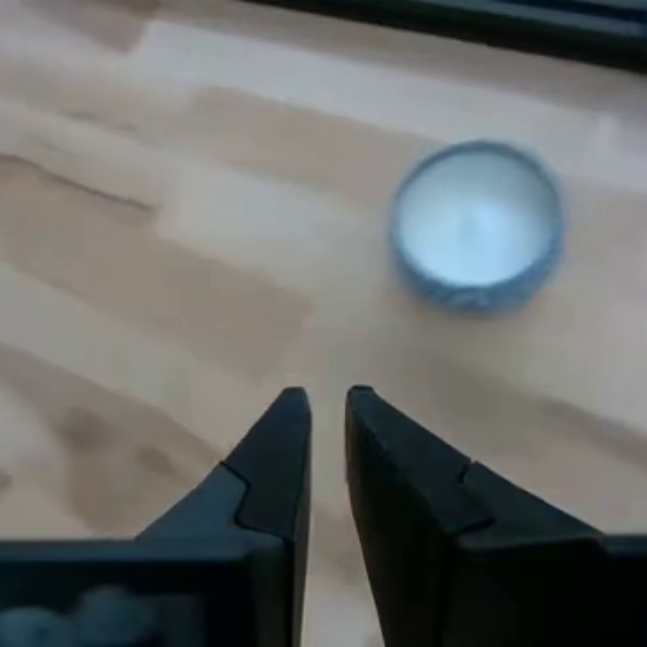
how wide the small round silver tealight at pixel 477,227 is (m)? Approximately 0.060 m.
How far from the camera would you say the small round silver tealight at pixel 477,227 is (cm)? Approximately 21.2 cm.
